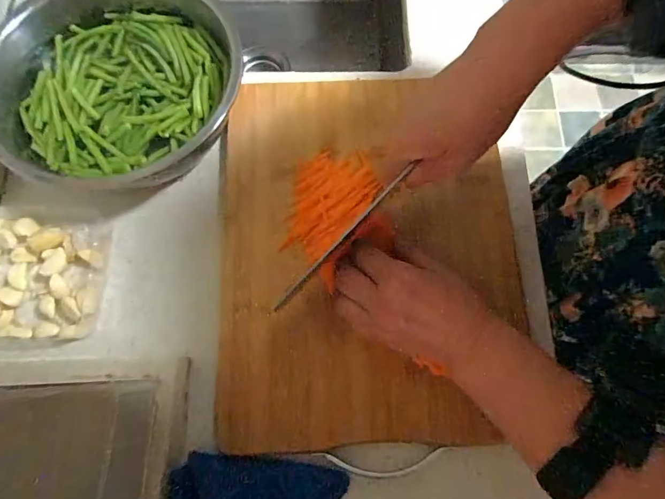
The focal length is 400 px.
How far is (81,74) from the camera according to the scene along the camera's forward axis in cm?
44.2

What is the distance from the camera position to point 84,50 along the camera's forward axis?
0.448m

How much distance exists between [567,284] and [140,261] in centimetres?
42.4

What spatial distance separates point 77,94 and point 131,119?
0.073 m

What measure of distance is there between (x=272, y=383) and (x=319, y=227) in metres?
0.155

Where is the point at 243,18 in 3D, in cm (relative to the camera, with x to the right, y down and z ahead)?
(-17.2, -44.5, 77.4)

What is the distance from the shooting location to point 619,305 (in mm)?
299

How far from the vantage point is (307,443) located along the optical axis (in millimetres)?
359

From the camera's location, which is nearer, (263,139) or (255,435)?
(255,435)

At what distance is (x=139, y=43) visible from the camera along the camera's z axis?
0.449 meters

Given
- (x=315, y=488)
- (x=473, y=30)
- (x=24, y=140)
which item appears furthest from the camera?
(x=473, y=30)

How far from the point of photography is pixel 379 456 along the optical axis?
35.7cm

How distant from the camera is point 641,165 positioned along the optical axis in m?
0.278

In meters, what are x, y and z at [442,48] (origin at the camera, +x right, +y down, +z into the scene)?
(0.330, -0.601, 1.196)

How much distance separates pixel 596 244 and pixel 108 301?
0.448 meters

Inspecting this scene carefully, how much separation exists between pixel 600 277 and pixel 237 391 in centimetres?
32.5

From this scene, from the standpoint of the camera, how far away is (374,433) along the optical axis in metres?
0.362

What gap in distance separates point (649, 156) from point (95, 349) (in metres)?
0.483

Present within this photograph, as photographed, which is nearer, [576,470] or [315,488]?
[576,470]

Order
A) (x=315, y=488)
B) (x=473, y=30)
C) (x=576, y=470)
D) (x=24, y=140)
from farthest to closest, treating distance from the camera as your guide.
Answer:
(x=473, y=30) → (x=24, y=140) → (x=315, y=488) → (x=576, y=470)

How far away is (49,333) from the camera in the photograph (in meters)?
0.390

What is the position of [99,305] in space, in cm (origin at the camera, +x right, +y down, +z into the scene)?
(-23.2, 5.6, 40.1)

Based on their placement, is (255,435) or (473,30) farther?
(473,30)
